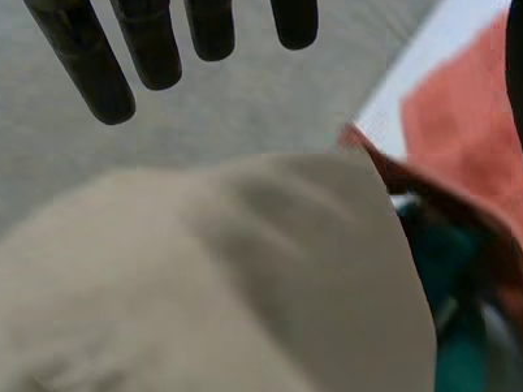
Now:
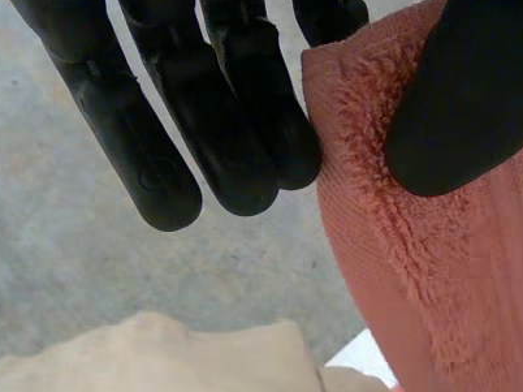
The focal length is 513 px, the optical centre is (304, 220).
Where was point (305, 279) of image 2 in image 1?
[246, 138]
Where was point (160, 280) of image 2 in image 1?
[91, 170]
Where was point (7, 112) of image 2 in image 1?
out of view
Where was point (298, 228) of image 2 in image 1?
[227, 85]
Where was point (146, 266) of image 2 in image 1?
[70, 158]
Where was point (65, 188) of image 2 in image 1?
out of view
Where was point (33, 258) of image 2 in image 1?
out of view
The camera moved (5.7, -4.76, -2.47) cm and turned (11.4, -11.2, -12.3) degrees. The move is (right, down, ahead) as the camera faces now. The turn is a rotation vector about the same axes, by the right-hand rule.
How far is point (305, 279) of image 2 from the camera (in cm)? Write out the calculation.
In image 1: (246, 138)
Lens distortion: small
With the camera's turn undone = (246, 138) rotated by (-11.4, 11.2, 12.3) degrees = (354, 241)
Shift in x = 354 - 305 = 49 px
Pixels from centre = 354 - 304 = 50 px
Depth = (focal length * move right - pixels from centre * move ahead) / shift = (513 * 5.7 - 50 * (-2.47)) / 49 = (2924.1 - (-123.5)) / 49 = 3047.6 / 49 = 62.2 cm
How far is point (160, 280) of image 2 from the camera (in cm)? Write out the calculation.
In image 1: (91, 170)
Lens distortion: small
With the camera's turn undone = (91, 170) rotated by (-11.4, 11.2, 12.3) degrees = (205, 241)
Shift in x = 205 - 160 = 45 px
Pixels from centre = 205 - 304 = -99 px
Depth = (focal length * move right - pixels from centre * move ahead) / shift = (513 * 5.7 - (-99) * (-2.47)) / 45 = (2924.1 - 244.53) / 45 = 2679.57 / 45 = 59.5 cm
